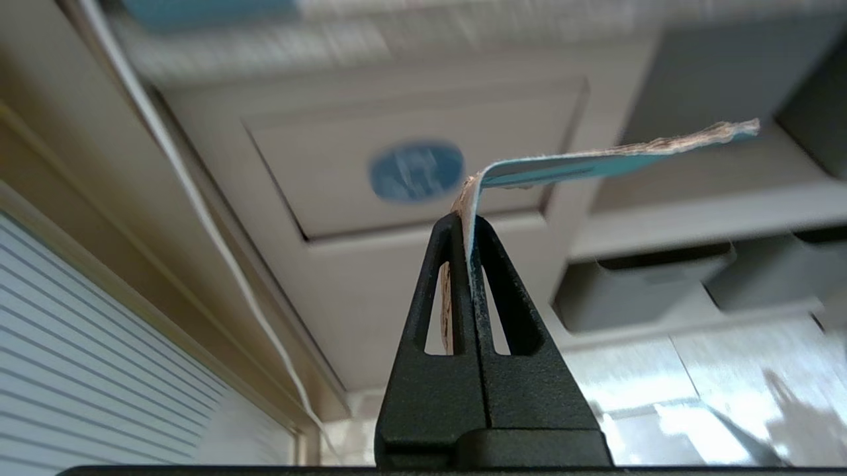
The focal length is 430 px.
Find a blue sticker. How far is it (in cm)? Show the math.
Location: (415, 170)
Edges: (370, 171), (462, 171)
Apparent size = 462 - 370 = 92 px
Real size: about 10.0 cm
Distance = focal length * real size / apparent size = 430 * 10.0 / 92 = 46.7 cm
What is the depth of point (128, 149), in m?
0.304
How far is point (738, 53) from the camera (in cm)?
59.0
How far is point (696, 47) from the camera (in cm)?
58.6
